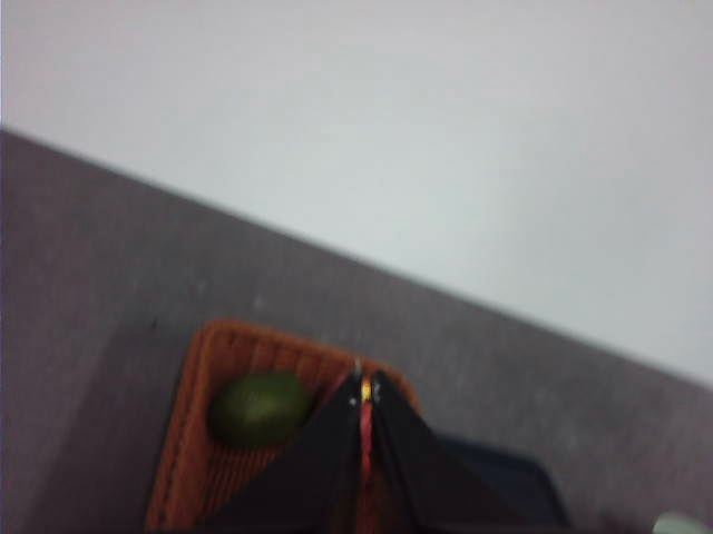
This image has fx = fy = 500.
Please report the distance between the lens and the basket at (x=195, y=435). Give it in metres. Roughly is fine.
About 0.33 m.

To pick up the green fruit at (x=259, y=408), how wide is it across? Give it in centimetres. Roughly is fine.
It measures about 8 cm.

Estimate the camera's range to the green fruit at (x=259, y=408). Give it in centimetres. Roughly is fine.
36 cm.

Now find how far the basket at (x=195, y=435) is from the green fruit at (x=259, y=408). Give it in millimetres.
Around 48 mm.

